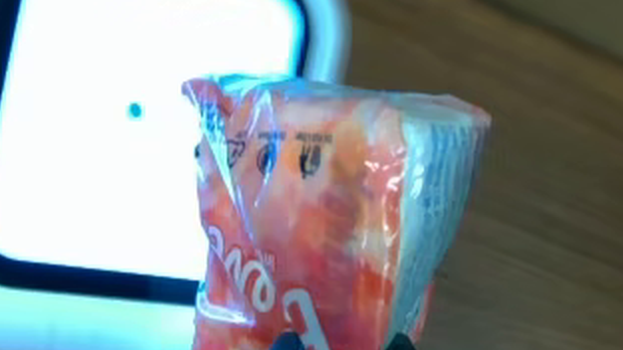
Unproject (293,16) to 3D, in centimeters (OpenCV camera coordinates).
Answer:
(-0.5, -4.2, 16.9)

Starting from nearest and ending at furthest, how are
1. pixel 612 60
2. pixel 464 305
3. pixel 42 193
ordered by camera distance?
1. pixel 42 193
2. pixel 464 305
3. pixel 612 60

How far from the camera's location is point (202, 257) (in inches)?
6.44

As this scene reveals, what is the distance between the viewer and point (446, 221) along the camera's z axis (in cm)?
10.2

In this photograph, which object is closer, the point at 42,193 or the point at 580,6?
the point at 42,193

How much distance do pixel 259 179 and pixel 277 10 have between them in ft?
0.260

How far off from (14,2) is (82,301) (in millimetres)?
70

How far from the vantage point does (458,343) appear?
263 mm

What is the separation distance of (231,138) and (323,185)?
0.96 inches

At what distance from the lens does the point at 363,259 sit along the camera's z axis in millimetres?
87

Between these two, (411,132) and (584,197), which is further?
(584,197)

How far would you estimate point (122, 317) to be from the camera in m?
0.159

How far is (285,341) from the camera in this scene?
0.090 meters

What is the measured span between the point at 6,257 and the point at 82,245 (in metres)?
0.016

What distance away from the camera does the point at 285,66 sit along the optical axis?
0.169m

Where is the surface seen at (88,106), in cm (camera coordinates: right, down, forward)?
(-5.1, -1.6, 15.2)

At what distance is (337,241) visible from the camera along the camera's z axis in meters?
0.089

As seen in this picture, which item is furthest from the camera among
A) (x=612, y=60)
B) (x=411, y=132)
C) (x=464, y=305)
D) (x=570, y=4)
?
(x=612, y=60)

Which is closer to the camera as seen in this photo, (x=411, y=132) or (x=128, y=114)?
(x=411, y=132)

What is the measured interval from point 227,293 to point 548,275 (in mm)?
214

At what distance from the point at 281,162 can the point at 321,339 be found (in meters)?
0.026

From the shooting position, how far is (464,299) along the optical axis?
0.881ft

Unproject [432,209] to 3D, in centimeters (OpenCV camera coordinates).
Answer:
(1.8, 0.5, 9.4)
